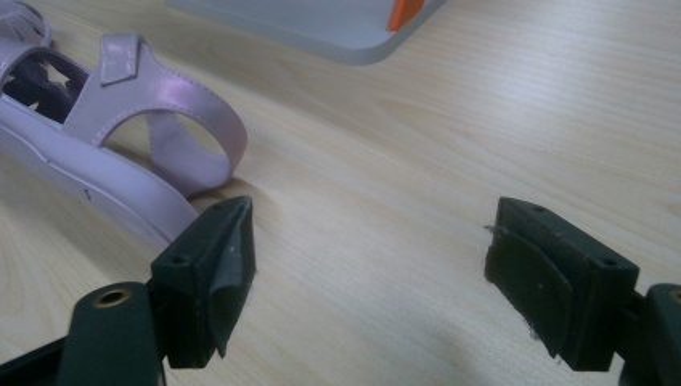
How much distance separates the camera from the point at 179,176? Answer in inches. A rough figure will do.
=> Around 7 inches.
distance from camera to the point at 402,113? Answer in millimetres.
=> 199 millimetres, roughly.
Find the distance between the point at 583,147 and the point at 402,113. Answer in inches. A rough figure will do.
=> Roughly 4 inches.
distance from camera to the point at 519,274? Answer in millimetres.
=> The camera is 83 millimetres from the point at 519,274.
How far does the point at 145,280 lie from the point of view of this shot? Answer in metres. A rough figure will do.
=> About 0.15 metres from the camera.
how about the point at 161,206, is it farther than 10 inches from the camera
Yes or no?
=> No.
